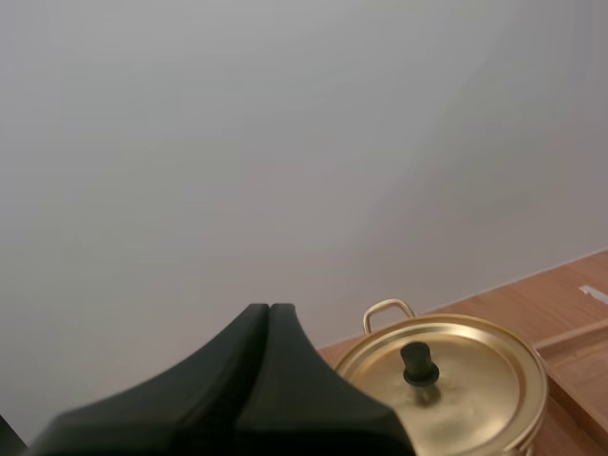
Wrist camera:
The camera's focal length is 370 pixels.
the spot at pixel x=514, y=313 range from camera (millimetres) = 446
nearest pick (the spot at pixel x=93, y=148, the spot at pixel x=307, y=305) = spot at pixel x=93, y=148
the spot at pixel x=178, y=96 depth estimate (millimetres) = 409
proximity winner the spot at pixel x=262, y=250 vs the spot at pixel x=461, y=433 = spot at pixel x=461, y=433
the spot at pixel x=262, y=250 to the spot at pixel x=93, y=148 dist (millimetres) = 228
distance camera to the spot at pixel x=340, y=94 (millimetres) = 419
